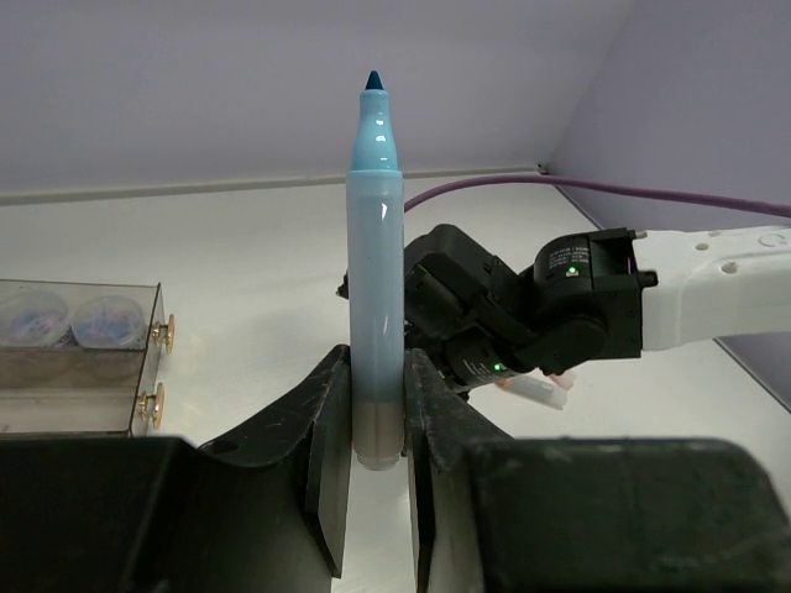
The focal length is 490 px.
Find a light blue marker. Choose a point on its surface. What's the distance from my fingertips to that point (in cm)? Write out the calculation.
Where the fingertips would meet: pixel (380, 356), depth: about 14.9 cm
Light blue marker: pixel (375, 234), depth: about 11.6 cm
Forward = object depth - fingertip depth = 11.6 - 14.9 = -3.3 cm
Right of the fingertips: about 0.0 cm
Down from the fingertips: about -3.3 cm
Straight-line distance = sqrt(forward^2 + right^2 + down^2) = sqrt((-3.3)^2 + 0.0^2 + (-3.3)^2) = 4.7 cm
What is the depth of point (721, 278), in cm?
26.2
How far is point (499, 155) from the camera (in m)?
0.97
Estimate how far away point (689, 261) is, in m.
0.27
